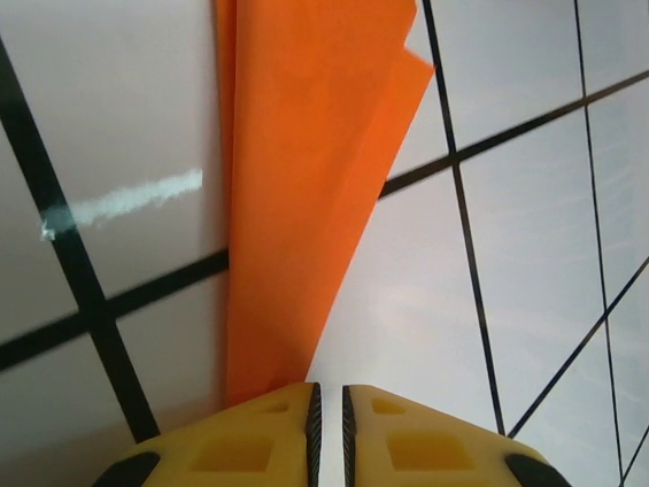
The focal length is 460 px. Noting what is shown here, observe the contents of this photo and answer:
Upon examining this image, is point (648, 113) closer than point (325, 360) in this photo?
No

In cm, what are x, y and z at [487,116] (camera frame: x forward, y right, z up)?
(14.0, 5.1, 3.9)

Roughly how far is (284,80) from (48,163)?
46mm

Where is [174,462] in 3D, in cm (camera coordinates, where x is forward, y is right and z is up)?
(6.2, -2.1, -3.0)

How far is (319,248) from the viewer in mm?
100

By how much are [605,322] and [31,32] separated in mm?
242

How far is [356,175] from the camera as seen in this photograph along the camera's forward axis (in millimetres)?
105

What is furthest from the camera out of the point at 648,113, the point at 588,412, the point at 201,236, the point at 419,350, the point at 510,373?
the point at 648,113

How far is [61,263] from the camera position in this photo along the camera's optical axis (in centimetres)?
6.7

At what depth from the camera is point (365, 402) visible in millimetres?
81

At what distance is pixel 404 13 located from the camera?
113mm

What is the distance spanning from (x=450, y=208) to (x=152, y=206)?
0.278 feet

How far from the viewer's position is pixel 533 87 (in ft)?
0.520

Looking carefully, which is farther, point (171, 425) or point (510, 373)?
point (510, 373)

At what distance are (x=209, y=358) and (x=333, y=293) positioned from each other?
0.032 m

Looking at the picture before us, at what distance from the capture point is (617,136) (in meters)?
0.215

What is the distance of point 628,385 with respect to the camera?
243 millimetres
